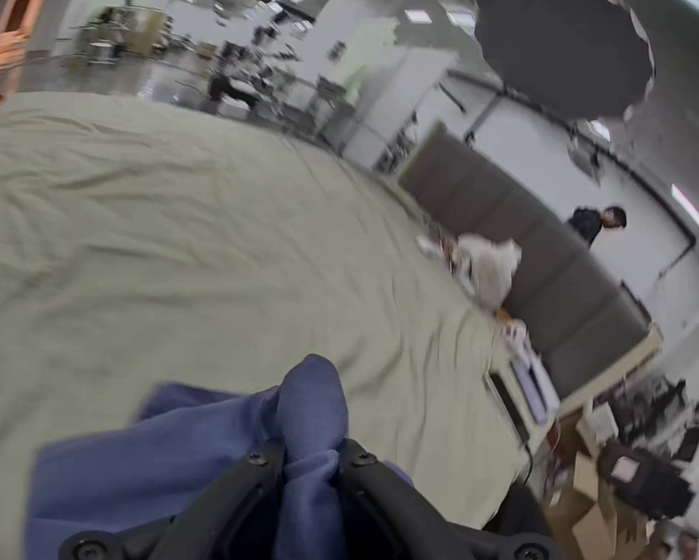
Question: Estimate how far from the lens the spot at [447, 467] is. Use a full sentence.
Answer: The distance between the lens and the spot at [447, 467] is 0.263 m.

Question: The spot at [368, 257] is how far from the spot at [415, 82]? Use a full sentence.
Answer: The segment joining the spot at [415, 82] and the spot at [368, 257] has a length of 2.925 m.

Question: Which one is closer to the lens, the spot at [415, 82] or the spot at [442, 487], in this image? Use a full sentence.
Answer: Of the spot at [415, 82] and the spot at [442, 487], the one in front from the camera's view is the spot at [442, 487].

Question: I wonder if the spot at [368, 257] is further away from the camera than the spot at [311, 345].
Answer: yes

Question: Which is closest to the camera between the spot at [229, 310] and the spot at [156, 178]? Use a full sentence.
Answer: The nearer to the camera, of the spot at [229, 310] and the spot at [156, 178], is the spot at [229, 310].

